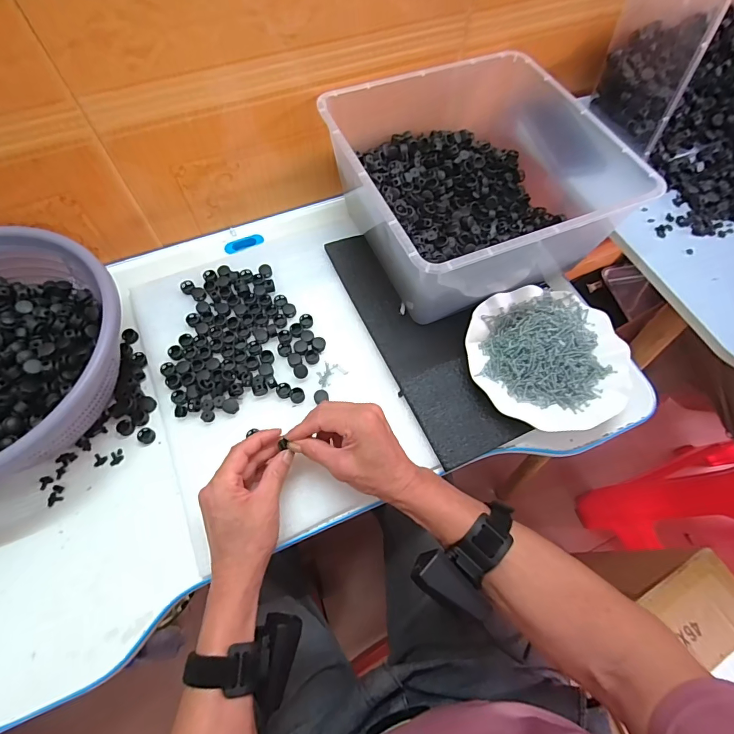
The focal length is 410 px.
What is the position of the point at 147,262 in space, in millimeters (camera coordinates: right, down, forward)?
(-308, -148, 581)

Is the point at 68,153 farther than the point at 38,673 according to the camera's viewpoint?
Yes

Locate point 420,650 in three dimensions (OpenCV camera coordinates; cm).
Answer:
(6.7, 35.3, 51.5)

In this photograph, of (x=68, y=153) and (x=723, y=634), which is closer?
(x=68, y=153)

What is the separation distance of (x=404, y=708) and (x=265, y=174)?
2.176 feet

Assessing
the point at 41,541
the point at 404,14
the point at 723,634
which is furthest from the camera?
the point at 723,634

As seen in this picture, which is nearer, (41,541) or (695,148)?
(41,541)

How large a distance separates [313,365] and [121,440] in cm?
23.1

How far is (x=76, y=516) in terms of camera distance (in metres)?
0.434

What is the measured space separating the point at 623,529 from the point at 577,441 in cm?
65.5

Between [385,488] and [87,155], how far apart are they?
1.585ft

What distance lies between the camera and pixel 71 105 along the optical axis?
1.355 ft

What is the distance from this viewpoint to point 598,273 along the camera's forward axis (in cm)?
138.4

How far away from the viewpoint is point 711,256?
0.516m

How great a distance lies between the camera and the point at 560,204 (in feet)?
1.851

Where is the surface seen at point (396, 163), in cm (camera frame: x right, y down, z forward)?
(3.9, -27.1, 54.9)

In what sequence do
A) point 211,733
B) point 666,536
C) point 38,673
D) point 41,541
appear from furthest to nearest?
point 666,536 > point 41,541 > point 38,673 > point 211,733

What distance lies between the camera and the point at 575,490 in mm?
1151

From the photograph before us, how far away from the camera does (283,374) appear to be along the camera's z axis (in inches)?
19.21

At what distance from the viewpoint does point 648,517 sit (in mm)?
861

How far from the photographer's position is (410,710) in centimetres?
43.8

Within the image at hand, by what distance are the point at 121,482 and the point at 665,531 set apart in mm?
1274

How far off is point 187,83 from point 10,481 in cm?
46.2
